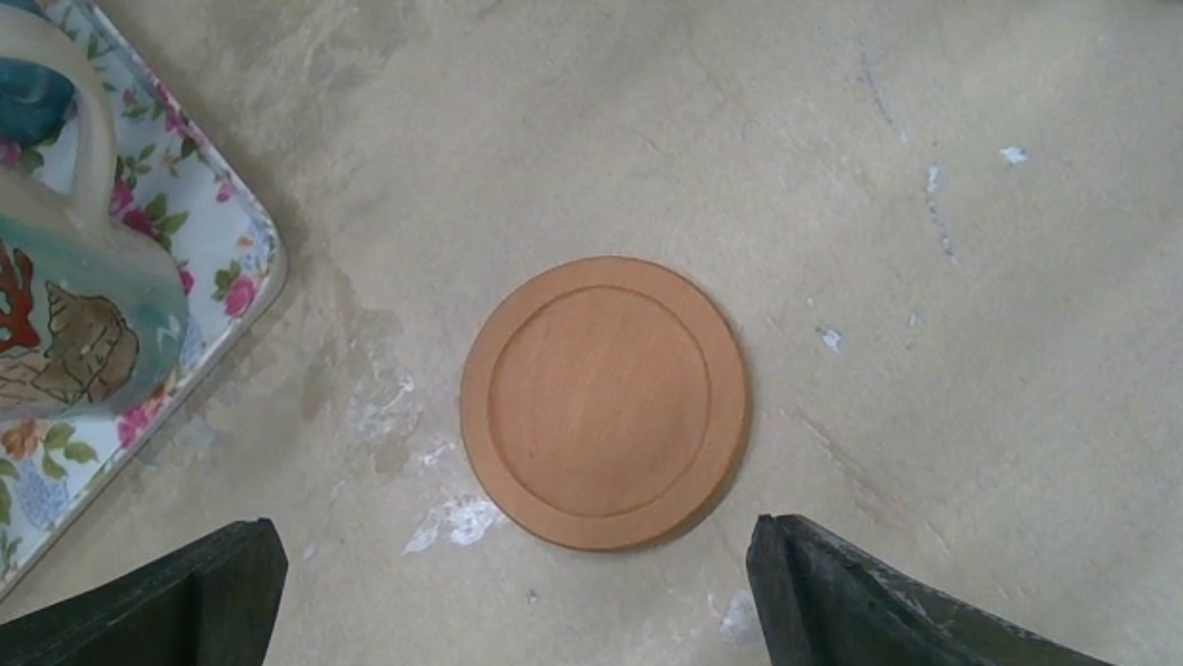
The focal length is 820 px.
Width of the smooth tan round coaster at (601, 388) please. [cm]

roughly 8.9 centimetres

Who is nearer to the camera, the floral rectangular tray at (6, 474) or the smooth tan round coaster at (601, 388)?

the smooth tan round coaster

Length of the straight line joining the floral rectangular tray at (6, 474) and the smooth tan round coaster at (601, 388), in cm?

roughly 24.3 centimetres

